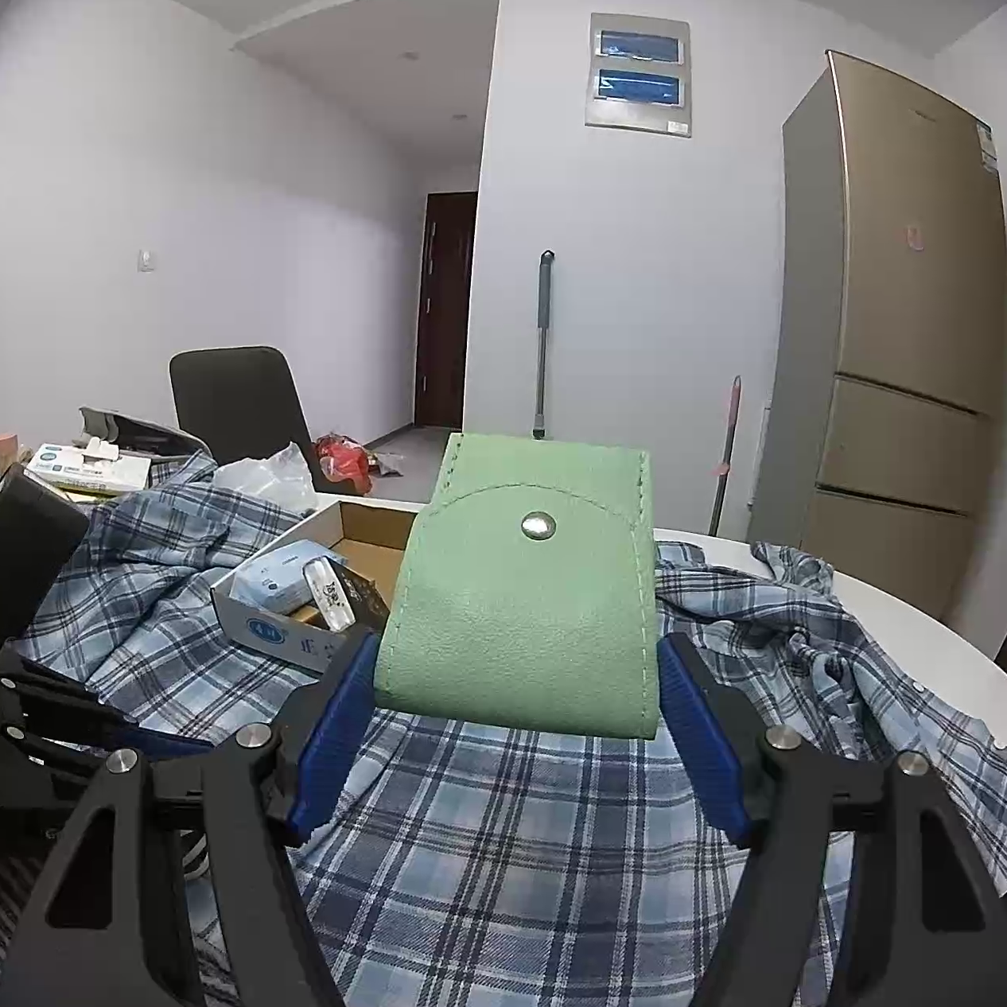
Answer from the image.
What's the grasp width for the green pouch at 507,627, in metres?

roughly 0.071 m

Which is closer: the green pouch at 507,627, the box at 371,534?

the green pouch

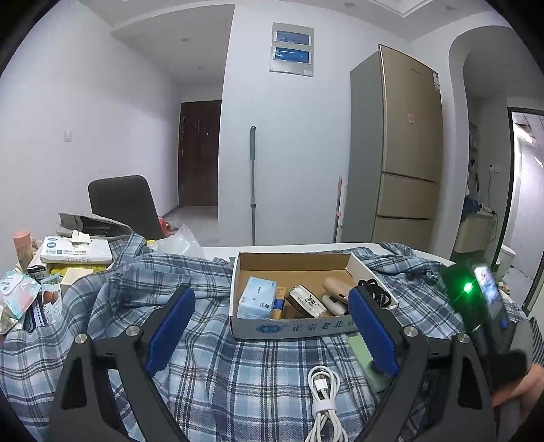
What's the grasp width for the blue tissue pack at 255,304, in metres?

roughly 0.042 m

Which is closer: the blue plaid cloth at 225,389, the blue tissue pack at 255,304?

the blue plaid cloth

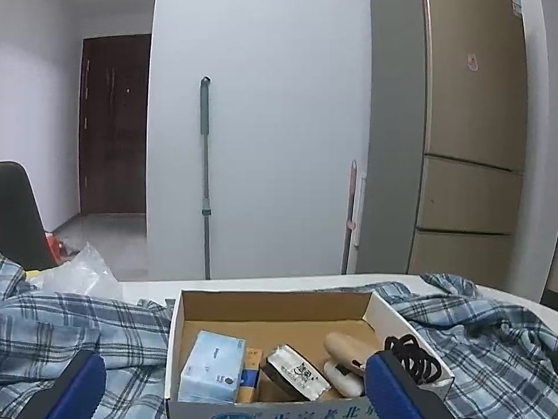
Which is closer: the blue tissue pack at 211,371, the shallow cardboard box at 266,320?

the blue tissue pack

